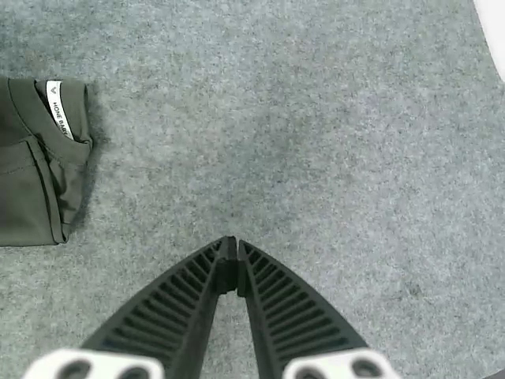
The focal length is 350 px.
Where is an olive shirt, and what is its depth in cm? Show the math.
Location: (35, 166)
Edge pixels: (46, 80), (46, 245)
Apparent span = 245 - 80 = 165 px
Actual span ≈ 13.2 cm
Distance = focal length · actual span / apparent span = 350 · 13.2 / 165 = 28.0 cm
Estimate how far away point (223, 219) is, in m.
0.319
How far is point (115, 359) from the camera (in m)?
0.073
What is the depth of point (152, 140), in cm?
31.5
